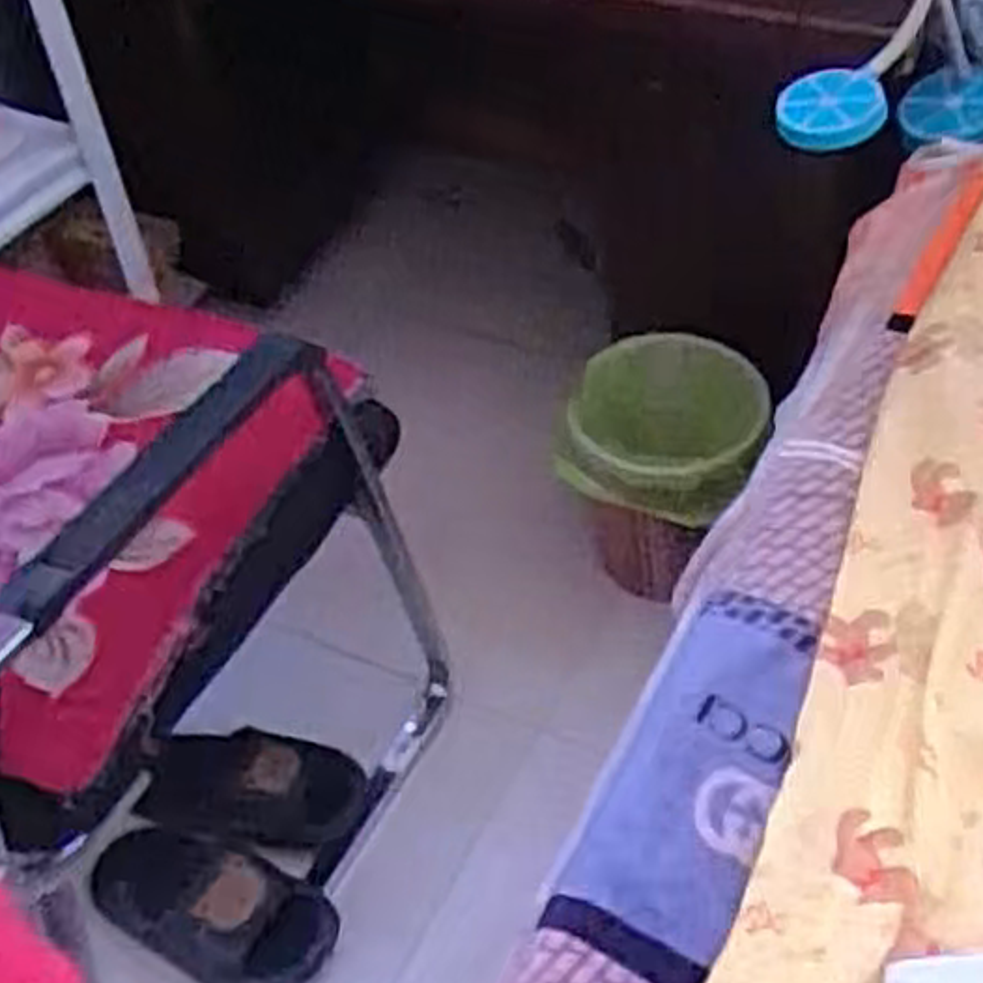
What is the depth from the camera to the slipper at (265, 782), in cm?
144.2
